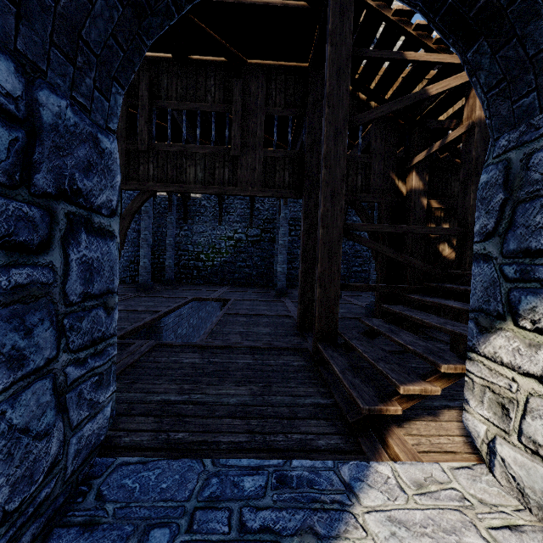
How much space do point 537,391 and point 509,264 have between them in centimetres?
81

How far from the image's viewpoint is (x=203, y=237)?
17828 millimetres

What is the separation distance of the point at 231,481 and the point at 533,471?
188 centimetres

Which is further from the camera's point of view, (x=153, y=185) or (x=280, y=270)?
(x=280, y=270)

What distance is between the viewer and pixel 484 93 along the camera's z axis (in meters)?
2.02

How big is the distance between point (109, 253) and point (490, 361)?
286cm

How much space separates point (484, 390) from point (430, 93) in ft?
14.0

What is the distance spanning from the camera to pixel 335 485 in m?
1.82

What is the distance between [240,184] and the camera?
20.0 feet

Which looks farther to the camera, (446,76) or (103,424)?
(446,76)

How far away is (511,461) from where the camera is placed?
5.88 feet

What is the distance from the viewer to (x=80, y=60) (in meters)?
1.51

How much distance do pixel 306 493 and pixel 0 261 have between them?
2.09 meters

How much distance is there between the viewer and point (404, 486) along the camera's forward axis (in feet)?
6.02

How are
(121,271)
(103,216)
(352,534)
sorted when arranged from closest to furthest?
(352,534)
(103,216)
(121,271)

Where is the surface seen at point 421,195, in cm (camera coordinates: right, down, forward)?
(323, -164, 586)

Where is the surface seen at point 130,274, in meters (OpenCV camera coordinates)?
(-8.41, 0.18, 16.17)

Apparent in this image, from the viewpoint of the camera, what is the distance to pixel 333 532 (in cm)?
150

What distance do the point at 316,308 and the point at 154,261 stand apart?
16.0 m

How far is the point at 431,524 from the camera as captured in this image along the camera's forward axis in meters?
1.57

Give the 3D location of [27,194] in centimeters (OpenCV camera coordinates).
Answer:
(-112, -35, 124)

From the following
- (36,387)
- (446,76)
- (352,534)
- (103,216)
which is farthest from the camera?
(446,76)
